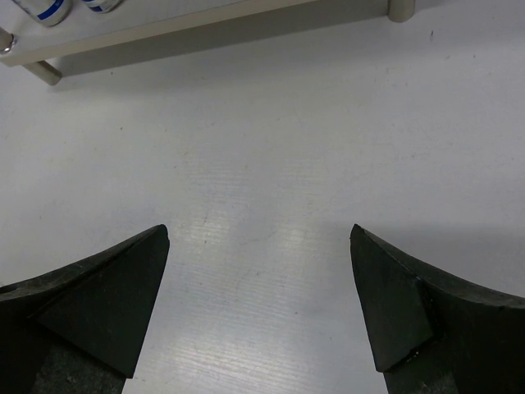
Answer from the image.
How far must you still advance to be level with the can at 43,14? [cm] Just the number.
Answer: 30.8
Q: lateral offset of the can at 43,14 from the end effector's fingertips. [cm] Just the number. Positive means left.
Answer: 25.5
